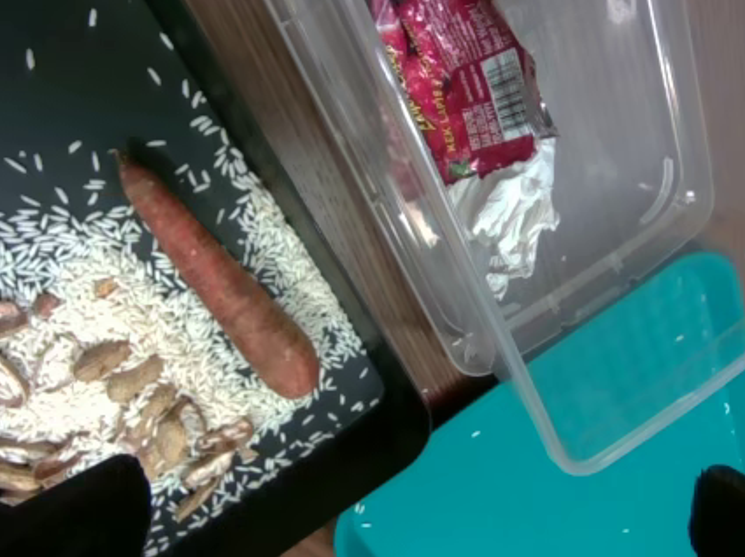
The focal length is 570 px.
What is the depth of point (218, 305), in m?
0.240
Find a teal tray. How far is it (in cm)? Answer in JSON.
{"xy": [484, 526], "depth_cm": 37.5}
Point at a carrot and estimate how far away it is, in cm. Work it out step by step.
Location: (263, 330)
Edge pixels: (118, 154), (311, 390)
Size in the image = sqrt((311 - 118)^2 + (390 - 154)^2) = 305 px
Real size: about 12.5 cm
Depth = focal length * real size / size in the image = 570 * 12.5 / 305 = 23.4 cm
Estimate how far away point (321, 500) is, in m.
0.294
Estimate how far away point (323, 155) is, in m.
0.255
